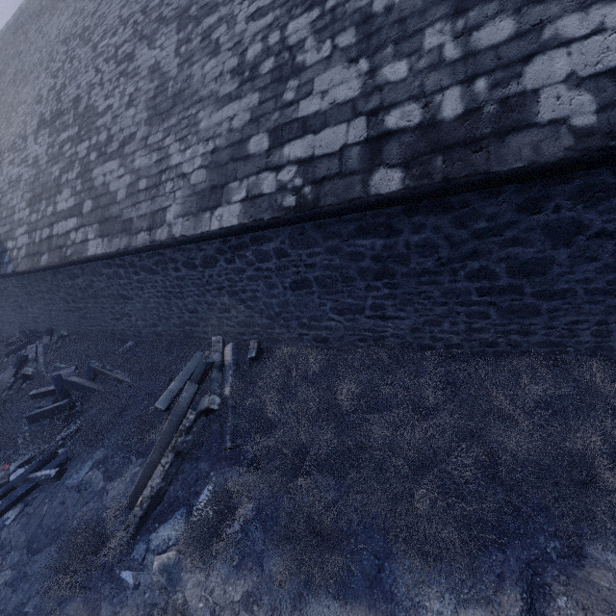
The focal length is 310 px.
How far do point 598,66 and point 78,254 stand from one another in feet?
26.1

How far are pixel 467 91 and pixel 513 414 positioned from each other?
335 centimetres

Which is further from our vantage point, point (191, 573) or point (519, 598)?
point (191, 573)

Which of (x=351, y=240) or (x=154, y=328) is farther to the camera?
(x=154, y=328)

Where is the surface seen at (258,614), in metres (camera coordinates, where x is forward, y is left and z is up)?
(3.17, 0.51, -3.16)

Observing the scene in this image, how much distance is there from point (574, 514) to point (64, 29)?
1428 cm

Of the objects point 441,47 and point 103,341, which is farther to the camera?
point 103,341

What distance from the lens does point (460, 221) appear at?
3199mm

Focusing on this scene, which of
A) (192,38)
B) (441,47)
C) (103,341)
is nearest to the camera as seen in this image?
(441,47)

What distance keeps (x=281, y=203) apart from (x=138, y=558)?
16.1 ft

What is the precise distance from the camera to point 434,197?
9.77 ft

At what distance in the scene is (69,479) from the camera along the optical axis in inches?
216

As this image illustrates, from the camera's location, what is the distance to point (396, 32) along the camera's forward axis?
10.6 feet

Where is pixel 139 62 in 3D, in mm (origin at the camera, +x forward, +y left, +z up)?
(6117, 3355, 4884)

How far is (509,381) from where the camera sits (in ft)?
12.8

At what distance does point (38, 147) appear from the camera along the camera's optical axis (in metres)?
8.05

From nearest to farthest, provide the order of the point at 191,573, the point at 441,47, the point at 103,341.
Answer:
the point at 441,47 → the point at 191,573 → the point at 103,341

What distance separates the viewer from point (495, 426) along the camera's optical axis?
11.6ft

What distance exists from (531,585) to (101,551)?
4.87m

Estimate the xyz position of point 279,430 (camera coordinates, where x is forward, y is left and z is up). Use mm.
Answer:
(4273, 394, -1703)

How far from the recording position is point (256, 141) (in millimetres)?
4098

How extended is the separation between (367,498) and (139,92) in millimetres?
7819

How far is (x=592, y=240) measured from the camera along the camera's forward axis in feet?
9.41
